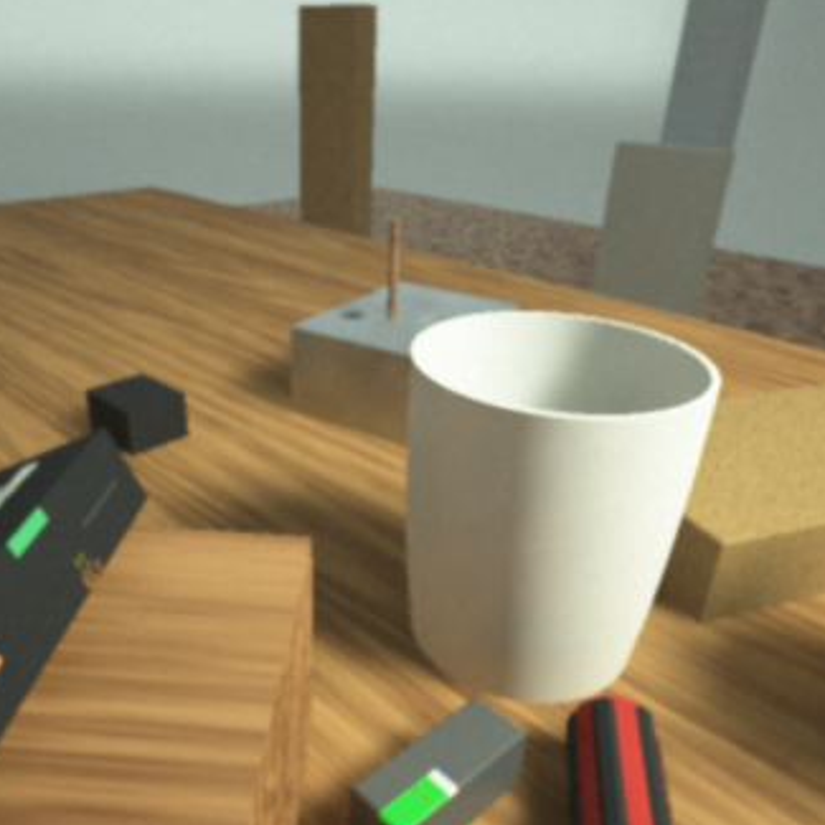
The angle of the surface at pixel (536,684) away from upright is 7°.
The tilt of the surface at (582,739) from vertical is 36°.
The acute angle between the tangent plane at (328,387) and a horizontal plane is 90°.
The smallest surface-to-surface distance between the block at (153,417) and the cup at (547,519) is 17.9 cm.
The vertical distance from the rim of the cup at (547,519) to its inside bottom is 10.6 cm.
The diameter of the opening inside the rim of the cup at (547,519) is 9.1 cm.
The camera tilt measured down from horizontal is 24°.
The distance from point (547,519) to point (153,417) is 25.6 cm.
